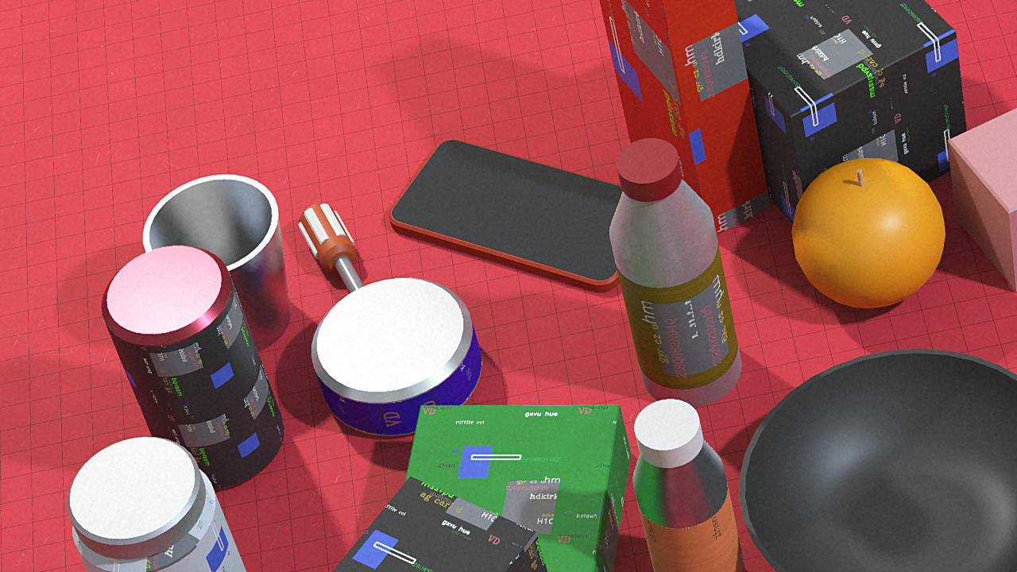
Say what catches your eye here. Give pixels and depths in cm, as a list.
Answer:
- bottle (672, 279): 156.7 cm
- cup (234, 237): 172.7 cm

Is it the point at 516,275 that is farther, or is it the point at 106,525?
the point at 516,275

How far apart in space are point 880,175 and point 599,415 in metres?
0.188

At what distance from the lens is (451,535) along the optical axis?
1.356m

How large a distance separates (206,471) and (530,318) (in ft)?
0.627

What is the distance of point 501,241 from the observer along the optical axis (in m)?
1.729

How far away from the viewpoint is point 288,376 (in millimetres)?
1703

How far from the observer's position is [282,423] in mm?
1670

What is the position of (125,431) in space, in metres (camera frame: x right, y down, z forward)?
(-0.201, 0.077, 1.697)

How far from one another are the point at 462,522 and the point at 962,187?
0.419 m

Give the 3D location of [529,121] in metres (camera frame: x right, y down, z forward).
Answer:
(0.012, -0.091, 1.798)

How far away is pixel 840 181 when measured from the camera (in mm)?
1628

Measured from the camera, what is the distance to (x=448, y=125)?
180.8 centimetres

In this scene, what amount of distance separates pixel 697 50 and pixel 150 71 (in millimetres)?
402

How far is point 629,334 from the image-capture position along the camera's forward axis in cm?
167.9

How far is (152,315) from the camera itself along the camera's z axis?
1.579 meters

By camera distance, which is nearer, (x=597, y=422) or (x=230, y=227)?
(x=597, y=422)

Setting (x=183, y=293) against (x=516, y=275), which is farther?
(x=516, y=275)
